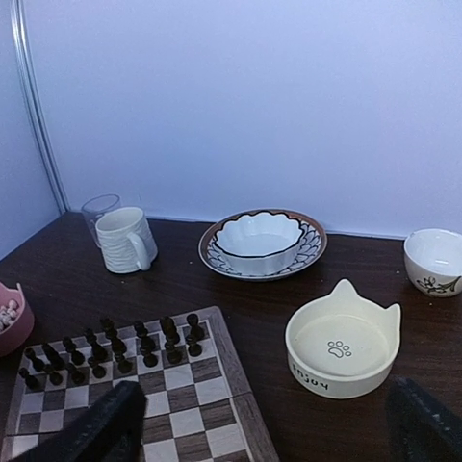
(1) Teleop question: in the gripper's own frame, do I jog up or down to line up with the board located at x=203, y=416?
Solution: Down.
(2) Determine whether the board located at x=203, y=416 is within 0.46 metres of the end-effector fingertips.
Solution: Yes.
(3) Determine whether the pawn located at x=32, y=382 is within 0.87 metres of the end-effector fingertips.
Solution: Yes.
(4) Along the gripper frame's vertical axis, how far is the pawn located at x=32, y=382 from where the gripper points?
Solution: Down 0.199 metres.
